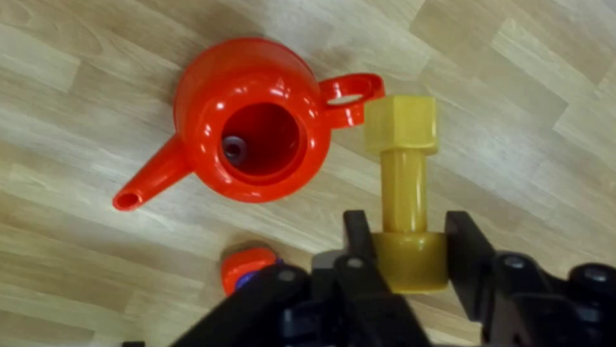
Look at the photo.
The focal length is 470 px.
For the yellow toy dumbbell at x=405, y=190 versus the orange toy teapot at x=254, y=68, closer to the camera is the yellow toy dumbbell.
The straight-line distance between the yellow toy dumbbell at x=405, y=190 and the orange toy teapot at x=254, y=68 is 15.7 centimetres.
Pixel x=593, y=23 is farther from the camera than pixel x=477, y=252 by 26.2 centimetres.
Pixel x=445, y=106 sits 40.0 centimetres from the camera.
